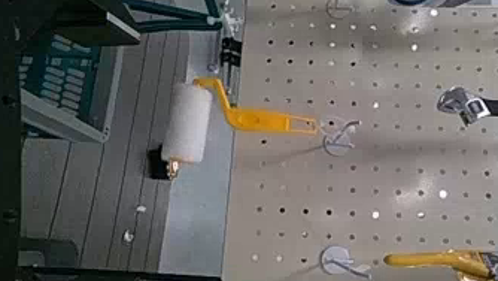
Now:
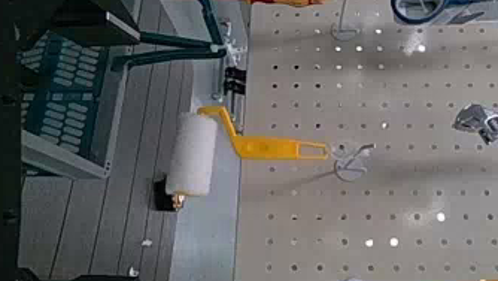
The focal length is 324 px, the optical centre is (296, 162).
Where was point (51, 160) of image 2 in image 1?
[51, 122]
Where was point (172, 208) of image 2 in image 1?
[166, 177]
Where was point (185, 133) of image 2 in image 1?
[181, 103]
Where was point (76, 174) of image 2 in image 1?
[76, 137]
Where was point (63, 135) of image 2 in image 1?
[62, 99]
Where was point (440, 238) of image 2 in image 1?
[418, 212]
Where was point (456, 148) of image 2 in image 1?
[440, 129]
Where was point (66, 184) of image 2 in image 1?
[65, 147]
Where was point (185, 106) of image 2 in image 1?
[181, 76]
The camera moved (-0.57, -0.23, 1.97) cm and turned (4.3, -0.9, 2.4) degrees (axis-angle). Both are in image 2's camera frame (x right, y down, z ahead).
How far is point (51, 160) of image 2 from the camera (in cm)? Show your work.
Same point in image 1: (51, 122)
Lens distortion: small
Without the rotation = (51, 122) rotated by (-4.3, 0.9, -2.4) degrees = (59, 157)
Parallax in x = 59 - 51 = 8 px, too small to triangulate
Depth ≈ 24.8 cm
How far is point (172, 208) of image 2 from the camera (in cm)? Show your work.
Same point in image 1: (166, 177)
Lens distortion: small
Without the rotation = (166, 177) rotated by (-4.3, 0.9, -2.4) degrees = (172, 207)
Parallax in y = 207 - 208 = -1 px, too small to triangulate
Depth ≈ 82.3 cm
